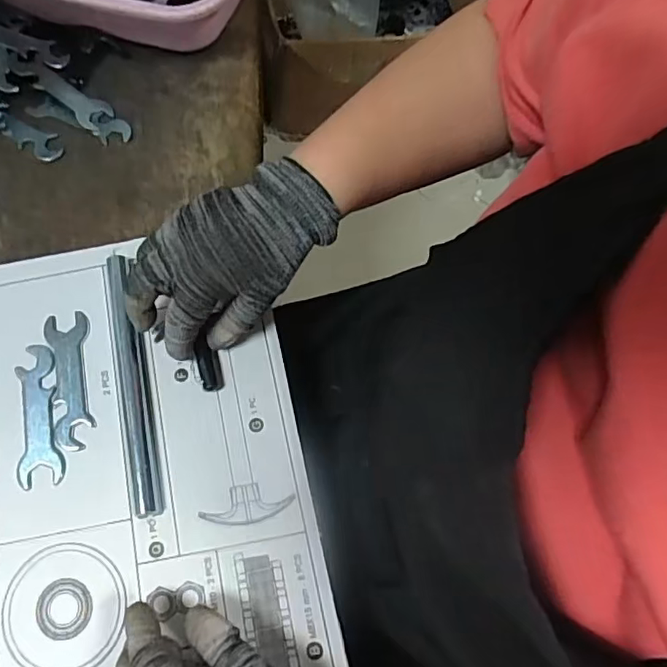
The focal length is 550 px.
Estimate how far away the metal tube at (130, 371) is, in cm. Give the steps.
Opposite edges: (117, 255), (150, 516)
Physical size across the line of sight ≈ 17.3 cm
Size in the image = sqrt((150 - 117)^2 + (516 - 255)^2) = 263 px
Depth = focal length * physical size / size in the image = 550 * 17.3 / 263 = 36.2 cm
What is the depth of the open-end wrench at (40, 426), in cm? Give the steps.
Opposite edges: (29, 345), (31, 489)
Physical size across the line of sight ≈ 9.5 cm
Size in the image = sqrt((31 - 29)^2 + (489 - 345)^2) = 144 px
Depth = focal length * physical size / size in the image = 550 * 9.5 / 144 = 36.3 cm
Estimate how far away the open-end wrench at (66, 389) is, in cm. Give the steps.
Opposite edges: (74, 312), (81, 450)
Physical size across the line of sight ≈ 9.2 cm
Size in the image = sqrt((81 - 74)^2 + (450 - 312)^2) = 138 px
Depth = focal length * physical size / size in the image = 550 * 9.2 / 138 = 36.7 cm
